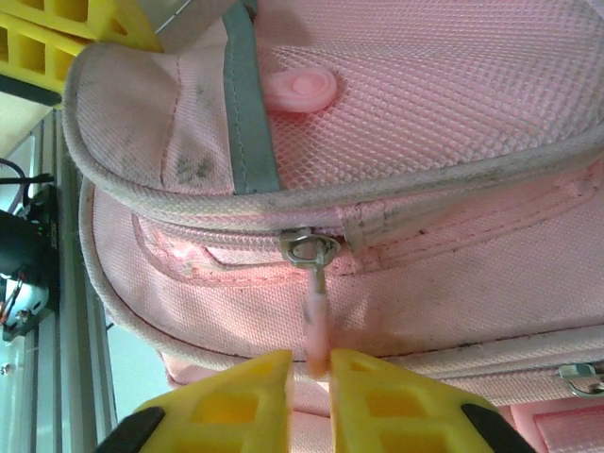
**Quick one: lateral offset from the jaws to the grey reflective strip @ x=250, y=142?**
Left 14 mm.

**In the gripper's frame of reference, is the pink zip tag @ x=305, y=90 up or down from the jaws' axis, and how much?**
Up 62 mm.

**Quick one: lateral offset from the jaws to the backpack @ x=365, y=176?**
Right 12 mm.

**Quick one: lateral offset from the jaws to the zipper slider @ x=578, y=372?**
Right 66 mm.

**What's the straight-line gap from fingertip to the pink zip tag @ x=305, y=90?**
70 mm.

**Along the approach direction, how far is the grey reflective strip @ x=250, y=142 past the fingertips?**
17 mm.

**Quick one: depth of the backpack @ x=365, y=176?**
80 mm.

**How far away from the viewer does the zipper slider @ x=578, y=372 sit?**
91 mm.

